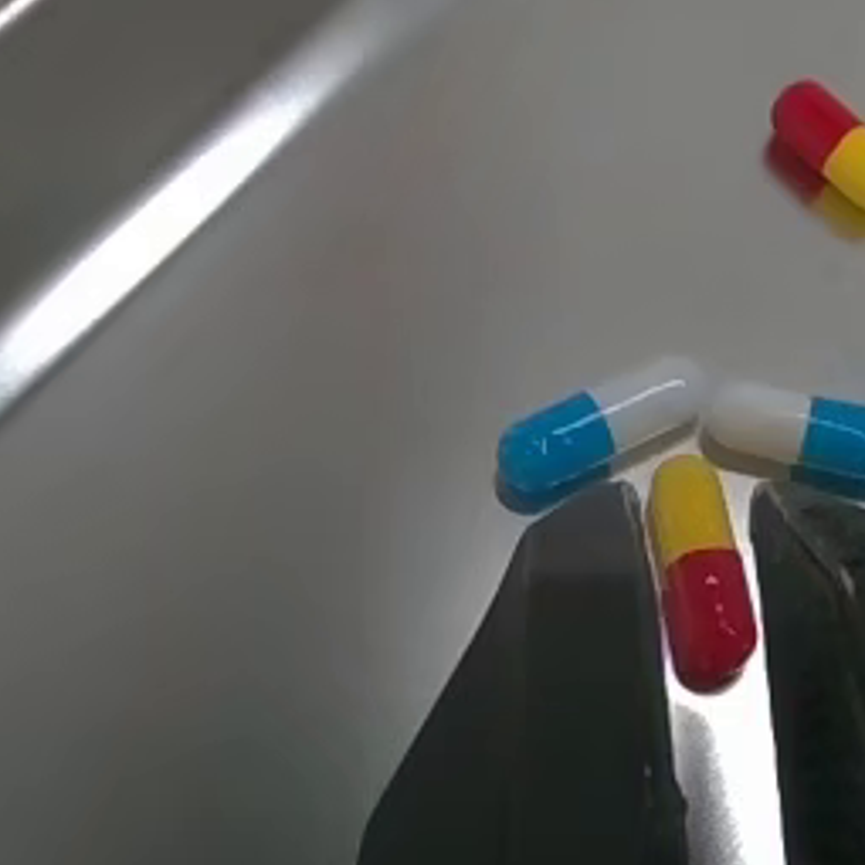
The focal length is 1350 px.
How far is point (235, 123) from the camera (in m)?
0.155
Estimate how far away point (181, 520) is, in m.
0.131
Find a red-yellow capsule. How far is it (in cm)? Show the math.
Position in the image: (710, 629)
Endpoints: (676, 456), (722, 685)
Size in pixels = sqrt((722 - 676)^2 + (685 - 456)^2) = 234 px
Actual size ≈ 2.3 cm
Distance from the camera = focal length * actual size / size in pixels = 1350 * 2.3 / 234 = 13.3 cm
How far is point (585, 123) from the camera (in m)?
0.158
